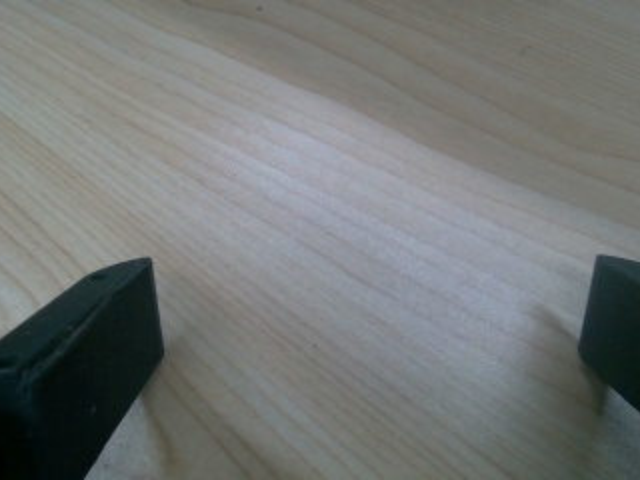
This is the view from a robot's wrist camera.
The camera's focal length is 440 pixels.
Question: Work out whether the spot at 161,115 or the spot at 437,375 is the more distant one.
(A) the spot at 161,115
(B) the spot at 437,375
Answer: (A)

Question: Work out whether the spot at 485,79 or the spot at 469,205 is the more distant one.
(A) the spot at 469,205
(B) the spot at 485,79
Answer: (B)

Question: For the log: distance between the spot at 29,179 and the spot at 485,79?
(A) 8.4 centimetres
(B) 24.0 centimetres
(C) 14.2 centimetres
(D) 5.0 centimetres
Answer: (C)

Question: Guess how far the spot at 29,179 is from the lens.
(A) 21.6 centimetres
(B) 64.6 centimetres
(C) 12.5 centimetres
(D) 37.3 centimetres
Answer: (C)

